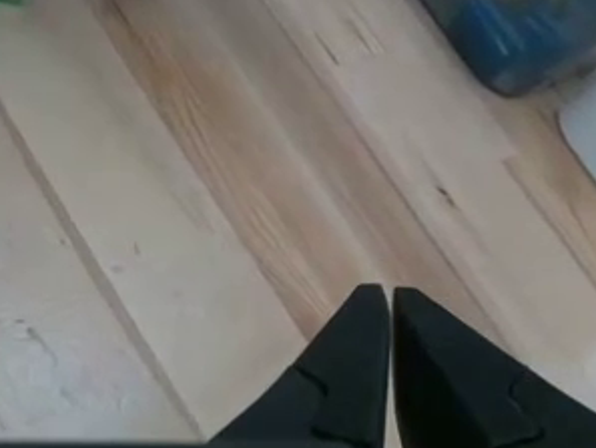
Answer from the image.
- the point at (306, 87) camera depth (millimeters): 255
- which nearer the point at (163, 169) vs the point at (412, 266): point at (163, 169)
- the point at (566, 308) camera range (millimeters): 276
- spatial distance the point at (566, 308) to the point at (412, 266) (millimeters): 85
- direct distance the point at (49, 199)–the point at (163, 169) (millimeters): 36
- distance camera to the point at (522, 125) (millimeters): 332
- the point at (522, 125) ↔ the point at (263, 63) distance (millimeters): 153
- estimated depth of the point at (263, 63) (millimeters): 249
